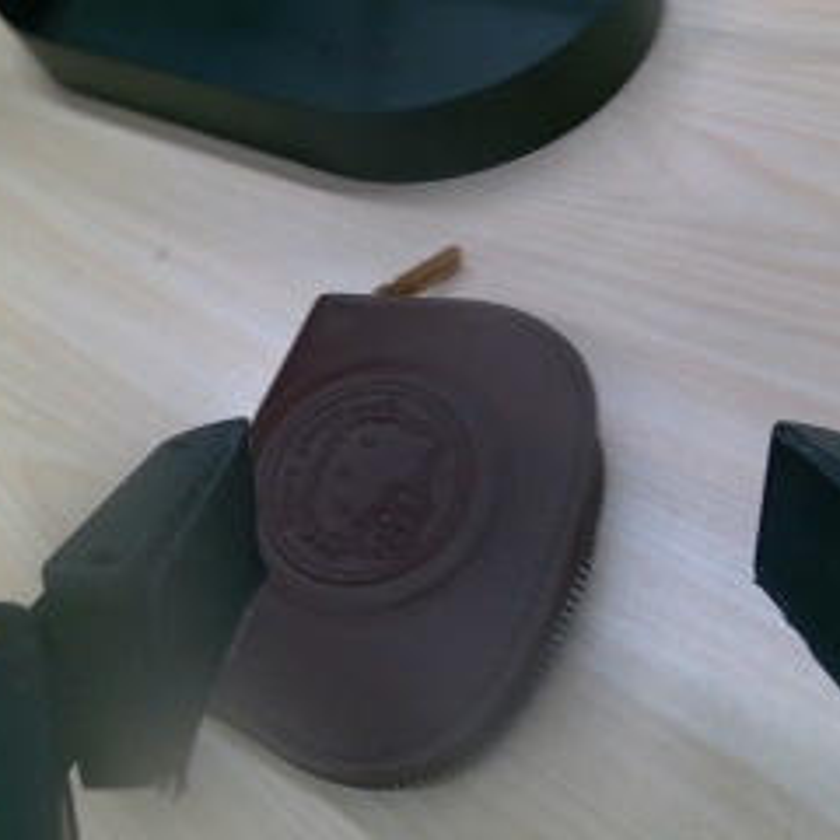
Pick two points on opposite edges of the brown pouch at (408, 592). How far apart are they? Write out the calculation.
True span ≈ 10.7 cm
Endpoints: (382, 785), (449, 303)
Span in pixels = √((449 - 382)² + (785 - 303)²) = 487 px
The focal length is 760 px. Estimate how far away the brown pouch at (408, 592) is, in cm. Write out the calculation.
Depth = focal length × true span / span in pixels = 760 × 10.7 / 487 = 16.7 cm
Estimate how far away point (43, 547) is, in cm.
21.5
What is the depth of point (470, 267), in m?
0.221
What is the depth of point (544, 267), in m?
0.215
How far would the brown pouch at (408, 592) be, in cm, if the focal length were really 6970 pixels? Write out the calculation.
Depth = focal length × true span / span in pixels = 6970 × 10.7 / 487 = 153.1 cm
